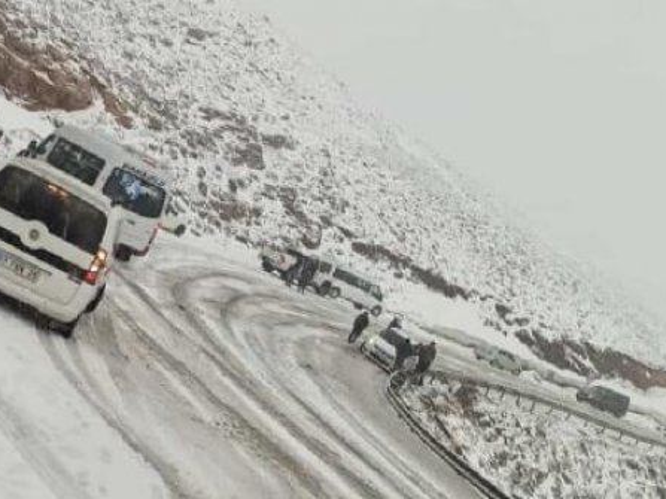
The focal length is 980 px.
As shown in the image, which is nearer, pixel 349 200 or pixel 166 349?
pixel 166 349

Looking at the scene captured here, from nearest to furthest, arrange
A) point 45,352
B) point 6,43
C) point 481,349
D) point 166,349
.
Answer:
point 45,352 < point 166,349 < point 6,43 < point 481,349

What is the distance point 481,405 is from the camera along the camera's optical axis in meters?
32.7

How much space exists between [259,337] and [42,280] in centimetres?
1057

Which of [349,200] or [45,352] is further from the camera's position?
[349,200]

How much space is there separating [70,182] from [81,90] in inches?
1198

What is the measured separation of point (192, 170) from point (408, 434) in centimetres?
2929

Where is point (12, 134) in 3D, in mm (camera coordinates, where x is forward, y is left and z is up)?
(29996, 9962, 3572)

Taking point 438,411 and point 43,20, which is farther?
point 43,20

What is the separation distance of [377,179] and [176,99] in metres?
23.0

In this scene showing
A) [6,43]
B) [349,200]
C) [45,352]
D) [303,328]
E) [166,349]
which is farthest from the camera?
[349,200]

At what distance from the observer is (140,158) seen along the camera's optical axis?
845 inches

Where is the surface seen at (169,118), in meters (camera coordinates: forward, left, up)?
(52.74, 8.88, 7.11)

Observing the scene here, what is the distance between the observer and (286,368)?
19027 mm

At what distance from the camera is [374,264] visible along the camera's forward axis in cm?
5623

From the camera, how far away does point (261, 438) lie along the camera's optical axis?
1115 centimetres

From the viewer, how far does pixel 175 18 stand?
7511 cm

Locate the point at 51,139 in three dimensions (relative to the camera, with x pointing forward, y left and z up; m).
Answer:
(19.66, 5.73, 2.24)

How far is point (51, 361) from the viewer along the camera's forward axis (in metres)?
9.71

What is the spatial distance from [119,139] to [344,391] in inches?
914

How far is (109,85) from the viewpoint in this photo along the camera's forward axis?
47.8m

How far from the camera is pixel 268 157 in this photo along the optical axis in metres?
61.1

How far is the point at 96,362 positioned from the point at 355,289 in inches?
1310
